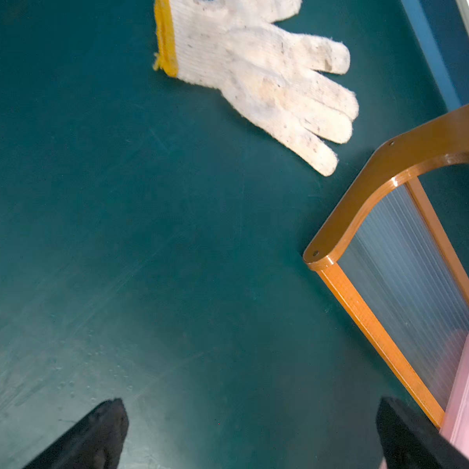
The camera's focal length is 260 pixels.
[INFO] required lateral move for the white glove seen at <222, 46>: left
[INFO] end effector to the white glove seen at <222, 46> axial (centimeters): 20.2
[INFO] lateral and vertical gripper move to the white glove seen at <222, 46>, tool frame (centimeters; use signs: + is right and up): (-2.5, 13.3)
